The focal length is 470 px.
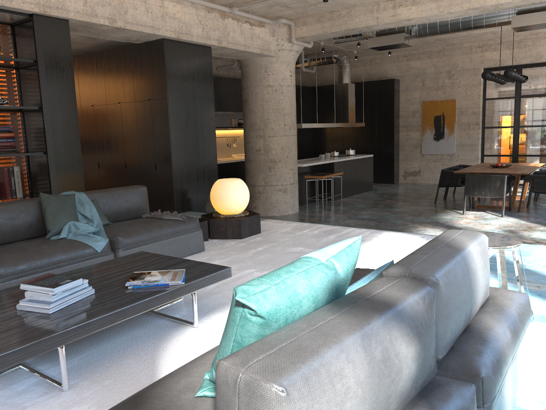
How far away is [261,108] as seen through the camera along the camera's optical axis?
29.7 feet

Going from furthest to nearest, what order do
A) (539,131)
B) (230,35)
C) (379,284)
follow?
1. (539,131)
2. (230,35)
3. (379,284)

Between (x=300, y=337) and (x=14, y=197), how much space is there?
525 cm

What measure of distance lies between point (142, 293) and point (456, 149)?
40.0 feet

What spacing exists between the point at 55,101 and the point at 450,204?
7777 mm

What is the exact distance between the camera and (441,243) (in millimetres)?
2016

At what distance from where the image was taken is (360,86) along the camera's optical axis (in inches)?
555

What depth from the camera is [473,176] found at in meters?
8.69

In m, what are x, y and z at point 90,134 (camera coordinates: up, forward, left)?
(1.22, 8.14, 3.14)

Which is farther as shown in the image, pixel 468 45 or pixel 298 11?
pixel 468 45

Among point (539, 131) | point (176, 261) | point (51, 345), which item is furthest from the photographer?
point (539, 131)

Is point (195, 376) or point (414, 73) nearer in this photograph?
point (195, 376)

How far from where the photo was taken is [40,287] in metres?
2.45

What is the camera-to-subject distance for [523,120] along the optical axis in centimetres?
1230

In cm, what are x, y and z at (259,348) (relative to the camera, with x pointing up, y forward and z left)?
(-33, 111, 3)

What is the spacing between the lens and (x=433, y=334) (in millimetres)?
1481

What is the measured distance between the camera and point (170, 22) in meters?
6.71

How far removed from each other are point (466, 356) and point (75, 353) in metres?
2.02

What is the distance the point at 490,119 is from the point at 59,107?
11104 millimetres

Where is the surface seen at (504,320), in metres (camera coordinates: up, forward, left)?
(-0.48, 1.98, -0.97)

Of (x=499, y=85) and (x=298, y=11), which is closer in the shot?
(x=298, y=11)

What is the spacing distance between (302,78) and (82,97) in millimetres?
8984

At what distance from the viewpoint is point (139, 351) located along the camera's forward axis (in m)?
2.60
